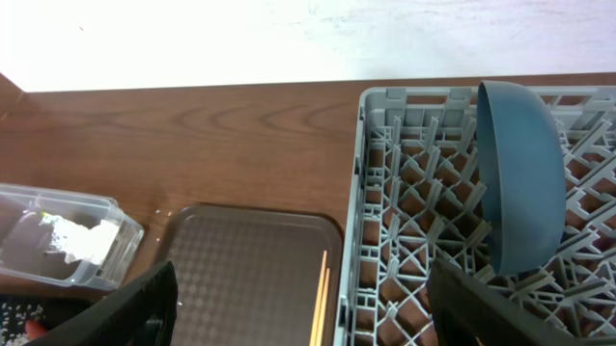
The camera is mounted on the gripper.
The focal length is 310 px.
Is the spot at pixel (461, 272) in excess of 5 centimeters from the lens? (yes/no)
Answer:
yes
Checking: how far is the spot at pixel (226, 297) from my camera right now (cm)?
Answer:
approximately 46.3 centimeters
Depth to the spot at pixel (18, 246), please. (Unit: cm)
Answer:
approximately 57.3 centimeters
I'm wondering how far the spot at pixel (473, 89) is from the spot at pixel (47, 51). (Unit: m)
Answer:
approximately 0.889 meters
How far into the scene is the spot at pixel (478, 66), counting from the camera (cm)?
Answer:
approximately 58.7 centimeters
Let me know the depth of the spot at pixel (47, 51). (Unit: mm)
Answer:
approximately 704 millimeters
